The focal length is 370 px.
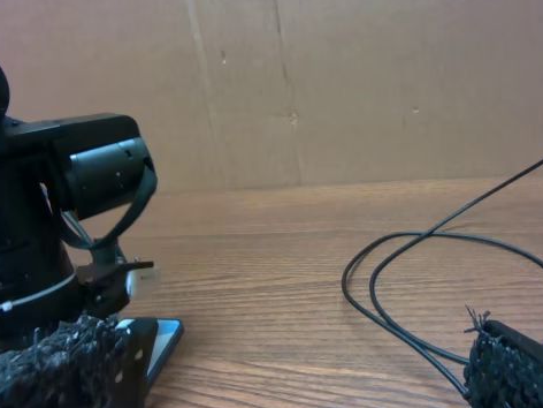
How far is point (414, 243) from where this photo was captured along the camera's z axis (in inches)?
16.82

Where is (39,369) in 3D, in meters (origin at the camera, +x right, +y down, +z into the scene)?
(-0.042, 0.030, 0.071)

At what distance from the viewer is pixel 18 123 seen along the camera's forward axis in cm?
24.2

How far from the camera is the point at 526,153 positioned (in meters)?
0.522

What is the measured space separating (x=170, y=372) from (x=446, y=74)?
1.651ft

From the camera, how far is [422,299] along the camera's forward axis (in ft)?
1.139

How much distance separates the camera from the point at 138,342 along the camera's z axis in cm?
26.8

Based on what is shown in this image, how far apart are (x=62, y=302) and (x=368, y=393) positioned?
22.5cm

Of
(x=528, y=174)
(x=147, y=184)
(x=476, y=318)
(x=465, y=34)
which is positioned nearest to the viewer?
(x=147, y=184)

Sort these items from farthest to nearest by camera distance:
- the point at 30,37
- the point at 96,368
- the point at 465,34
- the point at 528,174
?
the point at 30,37 > the point at 528,174 > the point at 465,34 > the point at 96,368

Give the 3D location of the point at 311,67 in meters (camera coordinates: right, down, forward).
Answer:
(0.061, -0.206, 0.559)

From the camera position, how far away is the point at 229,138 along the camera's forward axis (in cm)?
64.9

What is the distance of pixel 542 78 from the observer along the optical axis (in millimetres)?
477

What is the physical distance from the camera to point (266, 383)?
300mm

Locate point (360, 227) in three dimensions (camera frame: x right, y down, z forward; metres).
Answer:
(0.117, 0.031, 0.484)

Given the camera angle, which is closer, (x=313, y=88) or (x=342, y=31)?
(x=342, y=31)

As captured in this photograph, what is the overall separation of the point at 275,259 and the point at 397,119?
0.288 meters

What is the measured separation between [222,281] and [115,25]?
0.465m

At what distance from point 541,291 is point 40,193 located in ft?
1.355

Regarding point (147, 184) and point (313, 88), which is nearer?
point (147, 184)

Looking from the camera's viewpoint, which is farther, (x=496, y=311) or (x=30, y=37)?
(x=30, y=37)

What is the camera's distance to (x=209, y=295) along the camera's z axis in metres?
0.418

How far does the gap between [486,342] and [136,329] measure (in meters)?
0.249
